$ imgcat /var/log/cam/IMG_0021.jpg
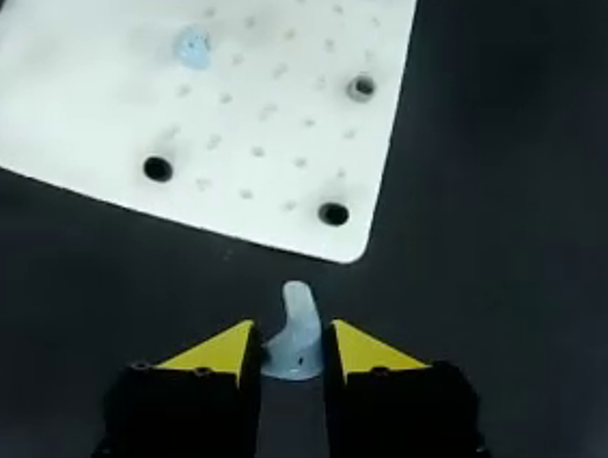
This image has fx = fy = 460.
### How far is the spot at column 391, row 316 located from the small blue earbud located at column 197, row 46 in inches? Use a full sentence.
The distance from the spot at column 391, row 316 to the small blue earbud located at column 197, row 46 is 6.1 inches.

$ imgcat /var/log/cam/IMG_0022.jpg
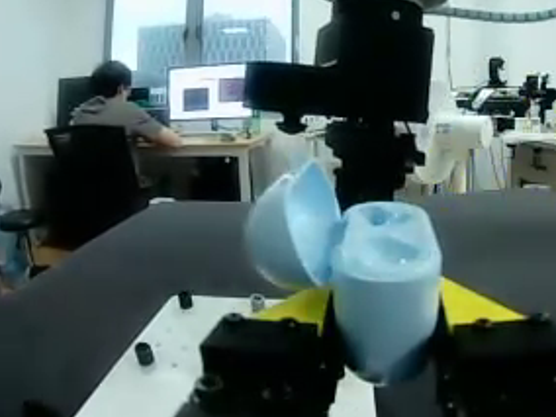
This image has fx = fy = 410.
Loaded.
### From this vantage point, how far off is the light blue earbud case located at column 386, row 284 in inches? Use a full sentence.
The picture puts the light blue earbud case located at column 386, row 284 at a depth of 3.5 inches.

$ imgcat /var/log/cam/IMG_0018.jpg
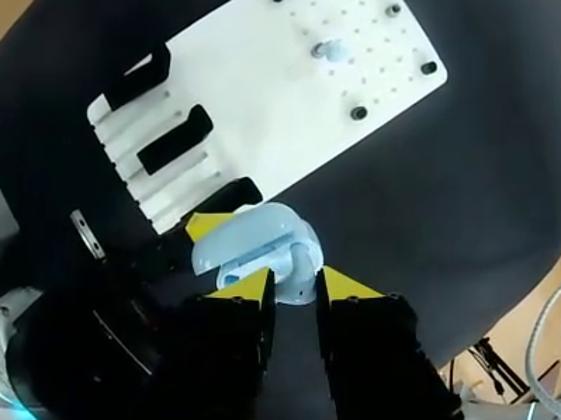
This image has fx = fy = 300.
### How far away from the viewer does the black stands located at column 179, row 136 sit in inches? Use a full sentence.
The range from the camera to the black stands located at column 179, row 136 is 8.1 inches.

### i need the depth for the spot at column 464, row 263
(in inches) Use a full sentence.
The distance between the lens and the spot at column 464, row 263 is 11.1 inches.

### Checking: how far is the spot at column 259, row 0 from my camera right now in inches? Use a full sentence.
From the lens, the spot at column 259, row 0 is about 7.9 inches away.

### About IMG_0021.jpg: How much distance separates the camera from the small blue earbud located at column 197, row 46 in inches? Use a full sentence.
The small blue earbud located at column 197, row 46 lies at roughly 6.6 inches from the camera.

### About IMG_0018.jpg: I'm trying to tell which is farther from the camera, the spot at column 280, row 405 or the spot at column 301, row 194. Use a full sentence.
In terms of distance to the camera, between the spot at column 280, row 405 and the spot at column 301, row 194 the larger belongs to the spot at column 280, row 405.

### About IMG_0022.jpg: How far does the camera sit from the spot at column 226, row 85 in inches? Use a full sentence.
The distance from the camera to the spot at column 226, row 85 is 94.5 inches.

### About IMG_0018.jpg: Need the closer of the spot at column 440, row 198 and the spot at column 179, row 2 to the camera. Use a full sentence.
Of the spot at column 440, row 198 and the spot at column 179, row 2, nearest the camera position is the spot at column 179, row 2.

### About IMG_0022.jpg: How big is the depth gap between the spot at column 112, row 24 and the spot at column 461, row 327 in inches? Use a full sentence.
The distance from the camera to the spot at column 112, row 24 minus the distance to the spot at column 461, row 327 comes out to 114.1 inches.

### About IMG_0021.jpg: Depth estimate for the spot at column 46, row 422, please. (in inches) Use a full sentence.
The distance from the camera to the spot at column 46, row 422 is 7.9 inches.

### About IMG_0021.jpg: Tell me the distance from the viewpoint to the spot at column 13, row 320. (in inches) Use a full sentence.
The distance from the camera to the spot at column 13, row 320 is 7.7 inches.

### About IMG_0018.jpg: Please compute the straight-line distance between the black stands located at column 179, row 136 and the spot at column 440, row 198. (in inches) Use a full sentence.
The estimated distance from the spot at column 440, row 198 to the black stands located at column 179, row 136 is 9.4 inches.

